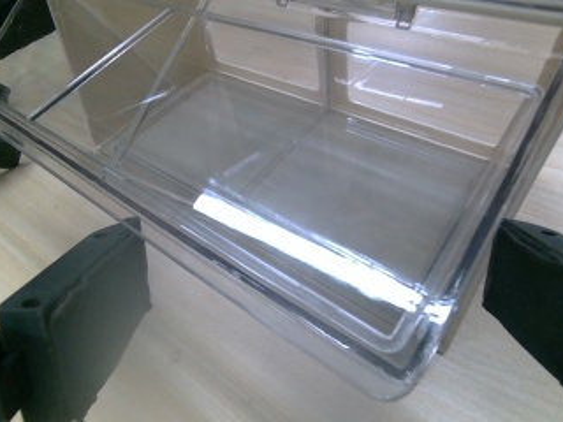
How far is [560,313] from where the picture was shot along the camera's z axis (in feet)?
0.236

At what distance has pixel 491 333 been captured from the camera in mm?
168

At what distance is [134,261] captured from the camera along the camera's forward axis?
0.276 ft

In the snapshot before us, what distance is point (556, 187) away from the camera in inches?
8.38

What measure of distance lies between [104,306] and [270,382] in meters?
0.115

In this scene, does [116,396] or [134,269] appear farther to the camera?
[116,396]

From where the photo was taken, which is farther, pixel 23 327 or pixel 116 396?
pixel 116 396

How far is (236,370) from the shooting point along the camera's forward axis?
0.571 feet

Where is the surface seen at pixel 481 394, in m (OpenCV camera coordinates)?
(0.081, 0.075, 0.154)

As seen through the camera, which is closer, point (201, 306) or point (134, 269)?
point (134, 269)

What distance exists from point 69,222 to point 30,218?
3.1 cm

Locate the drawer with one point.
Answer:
(307, 192)

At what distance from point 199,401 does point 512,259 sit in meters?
0.142

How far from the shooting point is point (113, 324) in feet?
0.253

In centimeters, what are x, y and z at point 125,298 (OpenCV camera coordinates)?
(-3.3, 1.9, 8.1)

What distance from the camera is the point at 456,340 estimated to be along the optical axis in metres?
0.169

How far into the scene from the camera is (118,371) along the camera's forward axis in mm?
181
